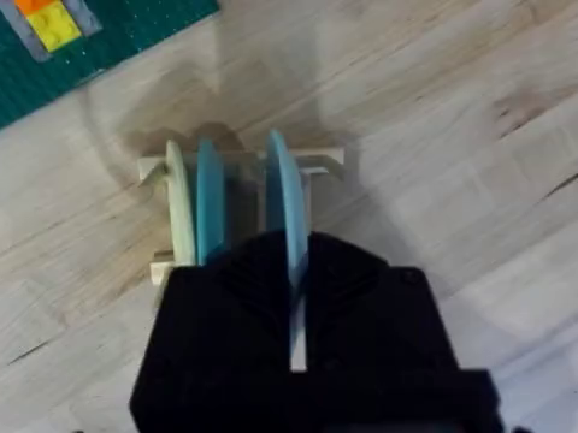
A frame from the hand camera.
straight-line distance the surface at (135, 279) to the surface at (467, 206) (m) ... 0.238
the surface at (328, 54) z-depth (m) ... 0.274
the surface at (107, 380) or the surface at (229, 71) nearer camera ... surface at (229, 71)
